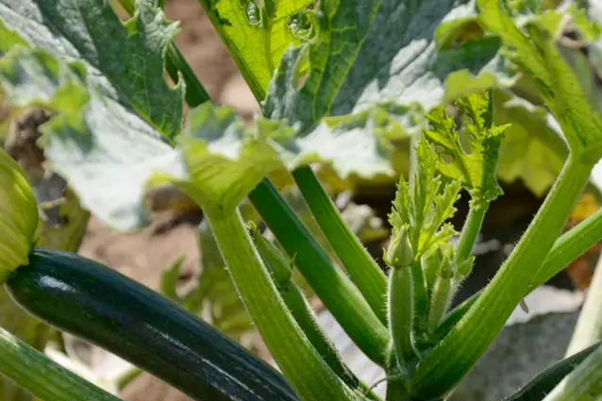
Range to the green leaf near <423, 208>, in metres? 0.666 metres.
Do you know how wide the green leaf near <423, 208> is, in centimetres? Something like 2.3 centimetres.
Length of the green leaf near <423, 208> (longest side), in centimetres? I'd say 4.6 centimetres.
